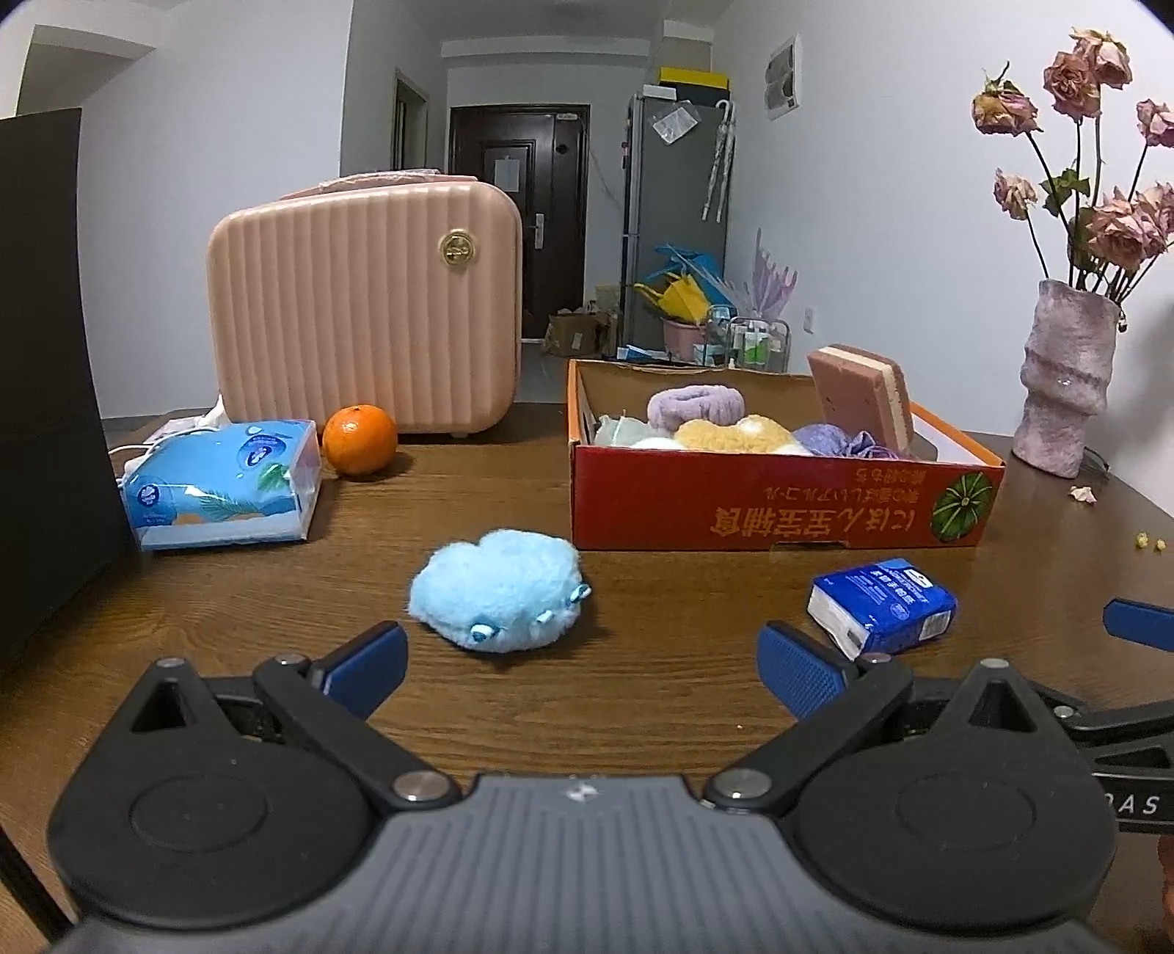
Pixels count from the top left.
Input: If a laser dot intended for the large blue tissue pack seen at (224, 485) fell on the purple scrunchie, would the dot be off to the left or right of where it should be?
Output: Right
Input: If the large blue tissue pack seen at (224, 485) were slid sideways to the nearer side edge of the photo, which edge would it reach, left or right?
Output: Left
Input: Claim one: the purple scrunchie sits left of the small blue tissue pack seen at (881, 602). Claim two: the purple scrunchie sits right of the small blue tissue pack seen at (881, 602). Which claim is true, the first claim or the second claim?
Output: The first claim
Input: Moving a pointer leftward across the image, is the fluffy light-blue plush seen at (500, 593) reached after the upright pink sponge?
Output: Yes
